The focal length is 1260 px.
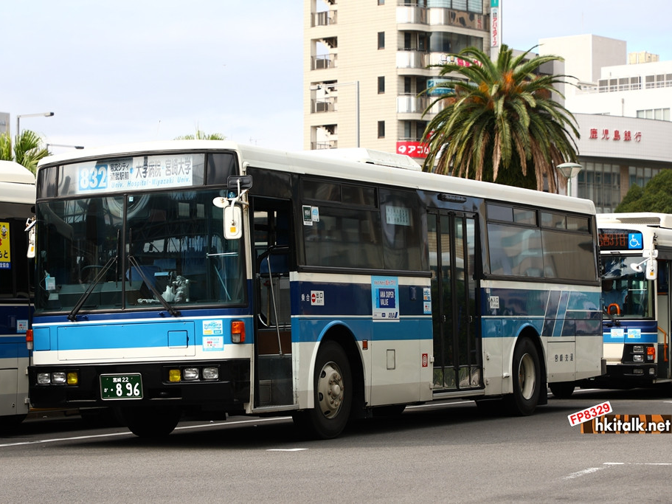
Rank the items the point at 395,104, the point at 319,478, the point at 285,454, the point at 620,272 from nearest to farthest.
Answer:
the point at 319,478
the point at 285,454
the point at 620,272
the point at 395,104

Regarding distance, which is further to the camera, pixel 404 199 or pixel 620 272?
pixel 620 272

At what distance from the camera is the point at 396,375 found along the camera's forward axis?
50.2 ft

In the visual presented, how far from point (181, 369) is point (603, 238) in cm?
1250

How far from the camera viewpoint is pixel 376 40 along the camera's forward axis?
257 feet

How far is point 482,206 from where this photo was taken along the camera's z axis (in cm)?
1773

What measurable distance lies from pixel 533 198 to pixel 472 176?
75.6 ft

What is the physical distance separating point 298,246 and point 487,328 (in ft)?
15.2

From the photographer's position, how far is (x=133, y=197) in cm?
1315

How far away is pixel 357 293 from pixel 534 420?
4230 mm

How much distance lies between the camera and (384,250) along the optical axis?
50.0 feet

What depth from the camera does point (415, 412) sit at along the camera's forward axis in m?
19.9

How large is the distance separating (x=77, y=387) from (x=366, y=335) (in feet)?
11.3

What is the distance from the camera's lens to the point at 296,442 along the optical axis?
550 inches

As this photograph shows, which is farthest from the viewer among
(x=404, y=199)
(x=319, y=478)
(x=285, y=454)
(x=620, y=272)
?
(x=620, y=272)

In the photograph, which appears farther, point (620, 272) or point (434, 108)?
point (434, 108)

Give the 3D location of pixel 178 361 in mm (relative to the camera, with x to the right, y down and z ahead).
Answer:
(-1596, 1103, 12741)

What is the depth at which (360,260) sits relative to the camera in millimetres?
14746

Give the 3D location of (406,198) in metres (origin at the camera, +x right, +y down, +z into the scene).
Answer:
(0.89, -0.68, 15.88)

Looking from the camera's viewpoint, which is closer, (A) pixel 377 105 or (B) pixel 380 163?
(B) pixel 380 163

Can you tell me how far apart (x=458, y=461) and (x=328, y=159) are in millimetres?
4186

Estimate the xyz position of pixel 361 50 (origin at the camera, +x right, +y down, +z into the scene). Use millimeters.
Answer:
(1622, -12654, 79335)

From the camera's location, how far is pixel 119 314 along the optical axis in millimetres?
12984
